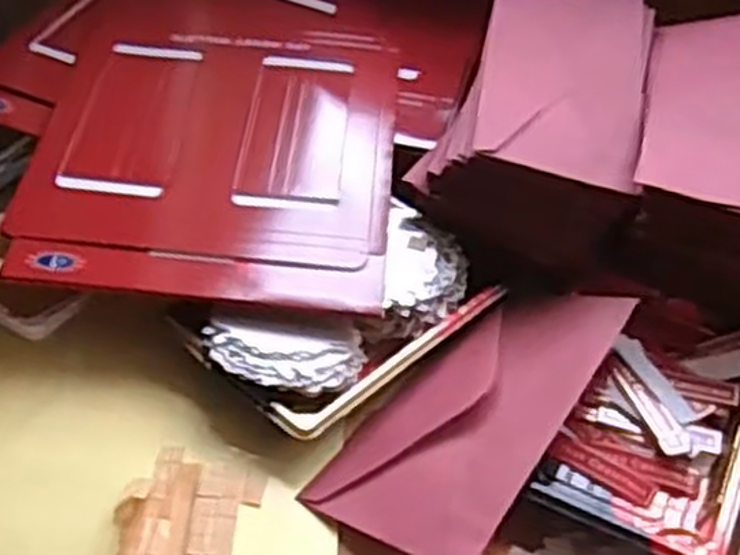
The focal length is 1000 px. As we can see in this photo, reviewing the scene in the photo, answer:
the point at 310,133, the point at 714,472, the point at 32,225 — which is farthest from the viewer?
the point at 310,133

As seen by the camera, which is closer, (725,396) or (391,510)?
(391,510)

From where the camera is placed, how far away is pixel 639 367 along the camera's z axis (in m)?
0.52

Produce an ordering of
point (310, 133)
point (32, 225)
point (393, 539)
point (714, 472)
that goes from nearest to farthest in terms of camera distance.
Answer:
point (393, 539) < point (714, 472) < point (32, 225) < point (310, 133)

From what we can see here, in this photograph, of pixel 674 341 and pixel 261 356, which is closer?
pixel 261 356

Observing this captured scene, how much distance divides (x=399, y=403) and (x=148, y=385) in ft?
0.42

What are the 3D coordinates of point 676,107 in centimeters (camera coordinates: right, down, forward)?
(17.3, -9.6, 56.9)

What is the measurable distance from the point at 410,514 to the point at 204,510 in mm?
94

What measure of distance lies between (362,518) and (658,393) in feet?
0.55

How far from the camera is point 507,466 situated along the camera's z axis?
452 millimetres

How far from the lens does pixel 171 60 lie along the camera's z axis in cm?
64.2

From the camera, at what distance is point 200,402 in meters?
0.50

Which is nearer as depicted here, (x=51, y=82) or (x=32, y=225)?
(x=32, y=225)

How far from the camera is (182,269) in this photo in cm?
52.5

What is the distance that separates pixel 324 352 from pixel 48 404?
0.14 m

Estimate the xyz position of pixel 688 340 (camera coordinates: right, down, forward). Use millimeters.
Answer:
(171, 34, 541)

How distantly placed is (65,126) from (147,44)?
3.81 inches

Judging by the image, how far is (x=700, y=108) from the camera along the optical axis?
1.861 ft

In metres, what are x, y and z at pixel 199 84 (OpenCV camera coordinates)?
(-0.108, -0.122, 0.629)

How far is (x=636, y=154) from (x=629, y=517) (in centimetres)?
19.6

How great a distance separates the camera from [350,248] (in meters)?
0.54

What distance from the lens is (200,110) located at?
0.61 meters

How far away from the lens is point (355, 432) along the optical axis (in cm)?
49.4
